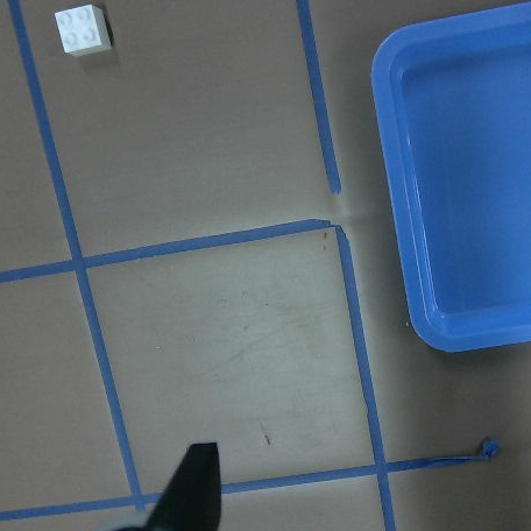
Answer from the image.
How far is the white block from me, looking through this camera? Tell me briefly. Depth: 44.1 cm.
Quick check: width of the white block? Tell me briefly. Maybe 3.6 cm.
